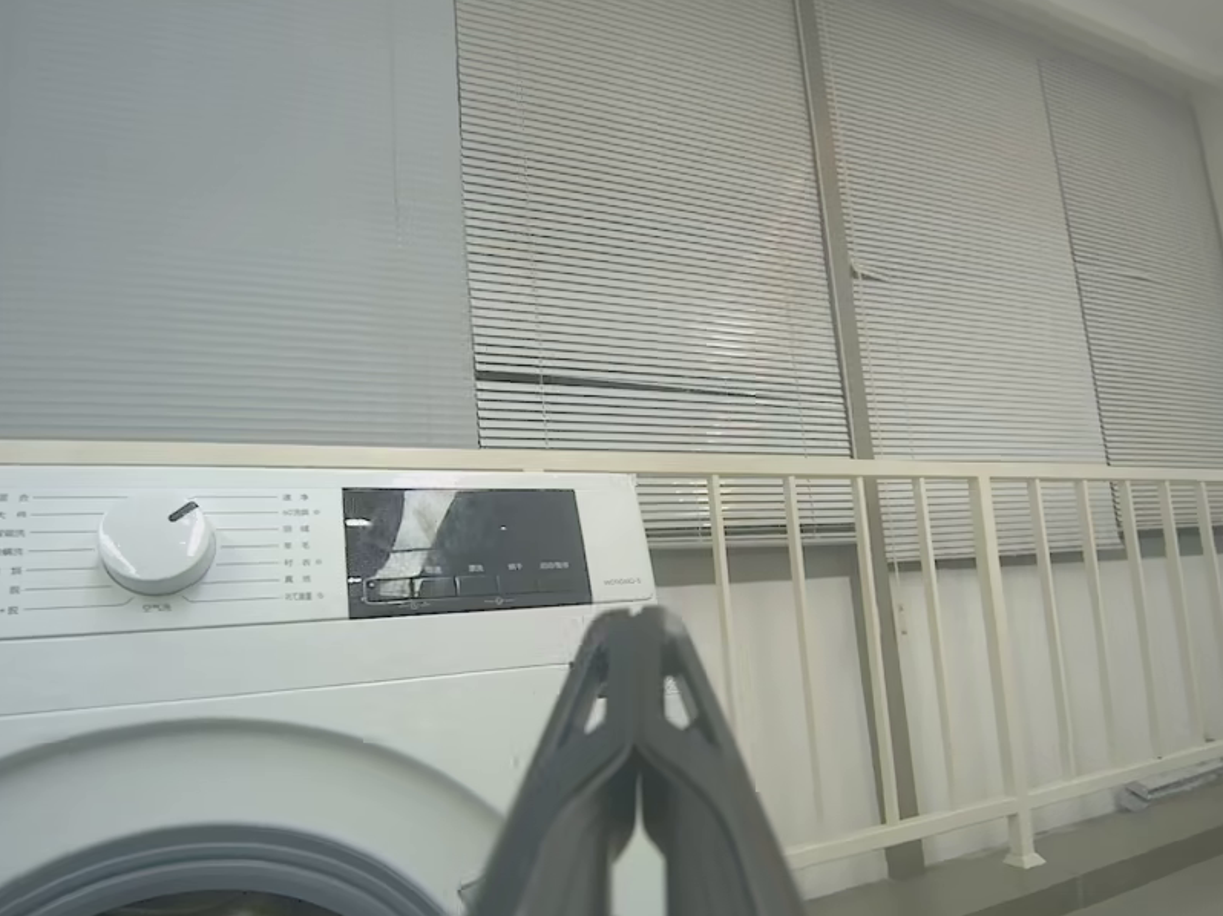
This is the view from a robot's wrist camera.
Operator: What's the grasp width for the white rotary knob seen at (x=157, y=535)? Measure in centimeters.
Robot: 5.8
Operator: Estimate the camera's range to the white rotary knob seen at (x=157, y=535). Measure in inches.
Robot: 15.5
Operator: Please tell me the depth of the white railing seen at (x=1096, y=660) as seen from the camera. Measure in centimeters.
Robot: 159.1
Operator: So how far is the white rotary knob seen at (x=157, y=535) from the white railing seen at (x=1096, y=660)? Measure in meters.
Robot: 1.724
